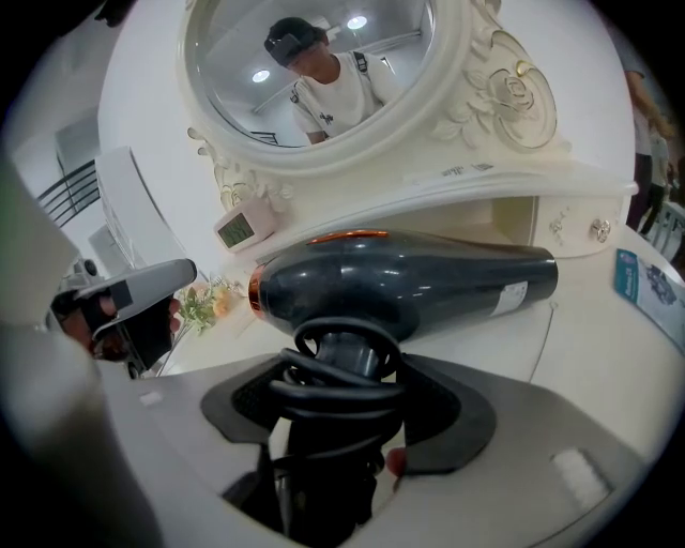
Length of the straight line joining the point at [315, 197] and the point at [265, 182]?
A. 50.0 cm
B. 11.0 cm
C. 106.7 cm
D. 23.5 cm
B.
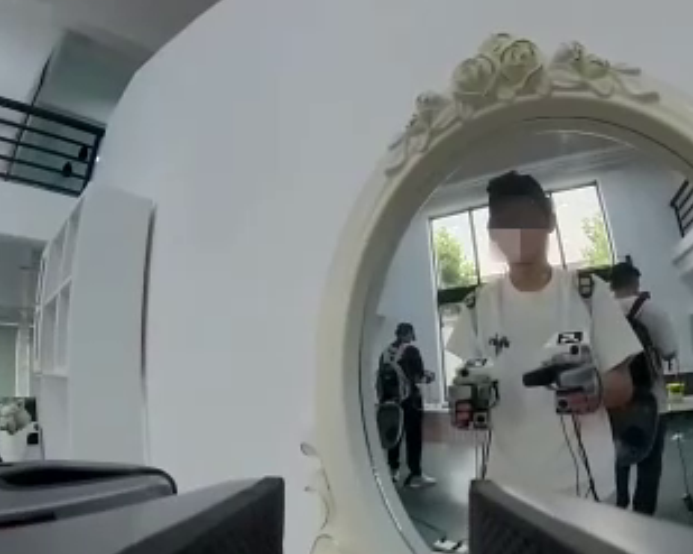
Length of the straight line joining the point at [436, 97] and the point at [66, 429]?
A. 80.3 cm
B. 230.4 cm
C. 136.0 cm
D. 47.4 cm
C.
